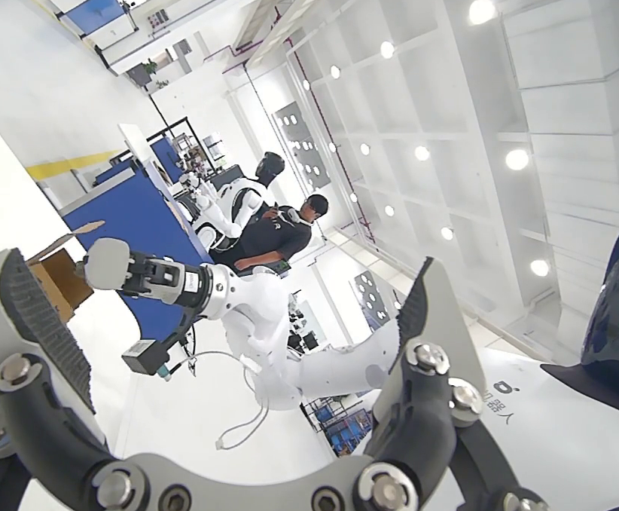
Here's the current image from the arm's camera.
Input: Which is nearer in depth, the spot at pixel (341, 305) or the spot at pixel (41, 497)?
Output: spot at pixel (41, 497)
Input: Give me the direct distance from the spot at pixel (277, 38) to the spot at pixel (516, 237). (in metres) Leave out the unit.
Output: 4.93
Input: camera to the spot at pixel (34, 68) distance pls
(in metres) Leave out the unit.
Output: 2.86
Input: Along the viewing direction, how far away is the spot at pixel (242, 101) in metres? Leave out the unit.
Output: 6.24
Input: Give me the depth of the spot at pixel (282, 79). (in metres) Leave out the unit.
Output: 6.45
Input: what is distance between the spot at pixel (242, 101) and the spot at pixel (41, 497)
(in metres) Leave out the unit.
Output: 6.69
